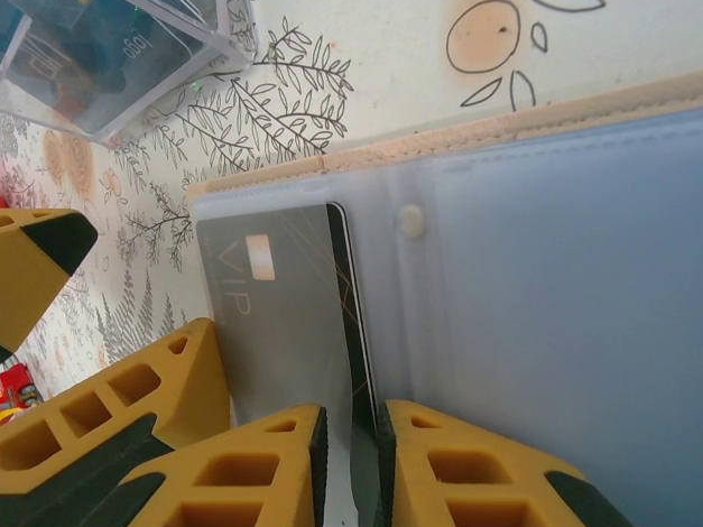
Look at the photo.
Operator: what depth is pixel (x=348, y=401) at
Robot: 10.1 cm.
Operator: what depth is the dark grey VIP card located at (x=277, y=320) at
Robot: 11.0 cm.
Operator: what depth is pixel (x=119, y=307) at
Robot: 21.9 cm.
